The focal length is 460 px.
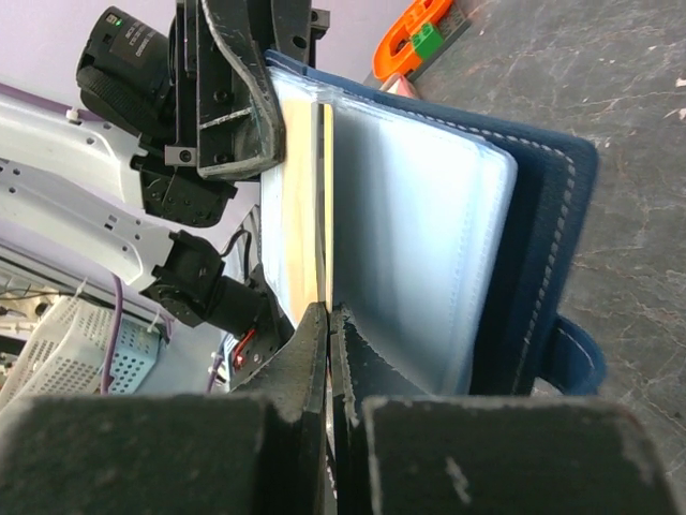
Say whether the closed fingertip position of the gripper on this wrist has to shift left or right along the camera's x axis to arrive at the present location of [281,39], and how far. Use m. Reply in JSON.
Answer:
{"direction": "left", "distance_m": 0.024}

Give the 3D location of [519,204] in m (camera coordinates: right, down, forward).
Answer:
(0.035, -0.010, 0.092)

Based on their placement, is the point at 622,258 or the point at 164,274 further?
the point at 164,274

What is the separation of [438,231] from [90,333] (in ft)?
2.764

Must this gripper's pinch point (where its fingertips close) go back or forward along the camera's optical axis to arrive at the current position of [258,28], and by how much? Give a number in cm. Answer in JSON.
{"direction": "forward", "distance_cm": 6.5}

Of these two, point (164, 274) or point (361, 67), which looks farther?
point (361, 67)

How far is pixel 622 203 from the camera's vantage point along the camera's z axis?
10.82 inches

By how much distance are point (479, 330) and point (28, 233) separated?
859 millimetres

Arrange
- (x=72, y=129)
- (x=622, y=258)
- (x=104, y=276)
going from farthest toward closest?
1. (x=104, y=276)
2. (x=72, y=129)
3. (x=622, y=258)

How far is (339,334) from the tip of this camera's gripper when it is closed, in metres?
0.037

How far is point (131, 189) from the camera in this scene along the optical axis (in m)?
0.355

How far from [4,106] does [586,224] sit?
0.411m

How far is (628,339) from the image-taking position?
0.235m

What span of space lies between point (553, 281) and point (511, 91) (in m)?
0.370

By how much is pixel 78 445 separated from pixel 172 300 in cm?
49.8

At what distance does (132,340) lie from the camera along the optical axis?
2.759 feet

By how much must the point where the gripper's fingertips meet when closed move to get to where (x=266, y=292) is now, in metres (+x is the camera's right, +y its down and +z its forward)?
(-0.095, 0.028, 0.447)

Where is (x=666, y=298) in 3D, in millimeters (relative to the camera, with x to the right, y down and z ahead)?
(161, 21, 231)

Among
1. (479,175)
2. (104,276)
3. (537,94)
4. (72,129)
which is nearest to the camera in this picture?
(479,175)

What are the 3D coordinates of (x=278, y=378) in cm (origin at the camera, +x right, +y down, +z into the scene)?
(-1.2, 2.2, 8.6)

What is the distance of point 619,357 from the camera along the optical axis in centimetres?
23.5

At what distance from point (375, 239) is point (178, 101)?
0.527 feet

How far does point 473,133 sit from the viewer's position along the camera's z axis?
0.098 metres

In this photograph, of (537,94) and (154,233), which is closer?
(537,94)

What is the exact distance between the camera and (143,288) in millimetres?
495

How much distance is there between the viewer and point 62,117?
13.42 inches

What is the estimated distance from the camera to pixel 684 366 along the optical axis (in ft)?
0.694
